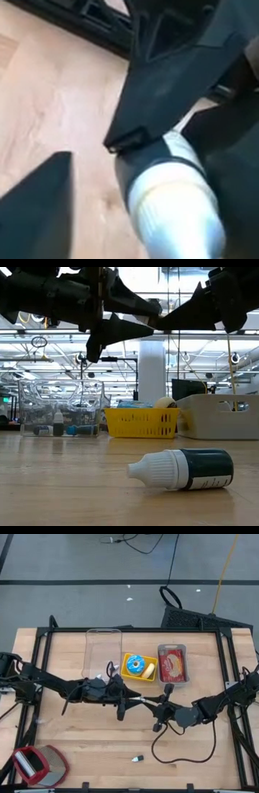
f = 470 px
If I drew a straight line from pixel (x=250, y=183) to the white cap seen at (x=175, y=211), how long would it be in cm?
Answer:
1.5 centimetres.
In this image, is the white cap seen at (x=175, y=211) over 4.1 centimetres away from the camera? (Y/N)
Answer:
Y.
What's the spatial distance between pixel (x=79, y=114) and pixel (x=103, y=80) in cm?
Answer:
7.0 centimetres.
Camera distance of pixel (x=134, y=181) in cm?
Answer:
10.0 centimetres.
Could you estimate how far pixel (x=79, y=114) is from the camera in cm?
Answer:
41.3 centimetres.
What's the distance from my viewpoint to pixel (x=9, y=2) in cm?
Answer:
49.4 centimetres.
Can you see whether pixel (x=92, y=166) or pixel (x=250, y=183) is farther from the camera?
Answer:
Pixel (x=92, y=166).
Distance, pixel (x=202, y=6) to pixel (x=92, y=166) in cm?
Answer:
24.1 centimetres.
